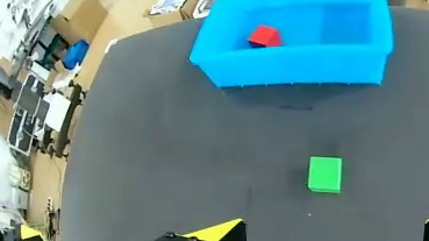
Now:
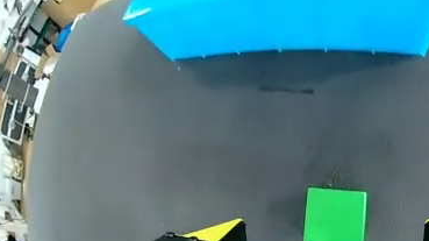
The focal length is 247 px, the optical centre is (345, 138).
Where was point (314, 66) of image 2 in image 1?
[313, 94]
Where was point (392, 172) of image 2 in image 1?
[357, 153]
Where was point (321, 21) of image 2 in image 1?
[316, 68]
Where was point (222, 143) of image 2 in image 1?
[259, 139]
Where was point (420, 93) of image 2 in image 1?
[375, 108]
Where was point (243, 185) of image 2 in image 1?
[272, 162]
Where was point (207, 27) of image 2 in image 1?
[248, 69]
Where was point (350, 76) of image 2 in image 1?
[334, 99]
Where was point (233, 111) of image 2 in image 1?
[264, 120]
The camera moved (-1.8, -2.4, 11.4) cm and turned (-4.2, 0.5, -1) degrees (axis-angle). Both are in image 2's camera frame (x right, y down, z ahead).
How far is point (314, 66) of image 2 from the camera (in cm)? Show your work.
Match in image 1: (313, 94)
Lens distortion: small
With the camera's turn undone = (313, 94) rotated by (4.2, -0.5, 1) degrees = (311, 74)
Shift in y = 74 - 66 = 8 px, too small to triangulate
Depth by eye ≈ 16.4 cm
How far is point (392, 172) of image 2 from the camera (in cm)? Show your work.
Match in image 1: (357, 153)
Lens distortion: small
With the camera's turn undone = (357, 153) rotated by (4.2, -0.5, 1) degrees = (355, 135)
Shift in x = 355 - 392 = -37 px
Pixels from centre = 355 - 345 = 10 px
Depth = (focal length × move right - pixels from centre × move ahead) / shift = (247 × (-1.8) - 10 × 11.4) / (-37) = (-444.6 - 114) / (-37) = -558.6 / (-37) = 15.1 cm
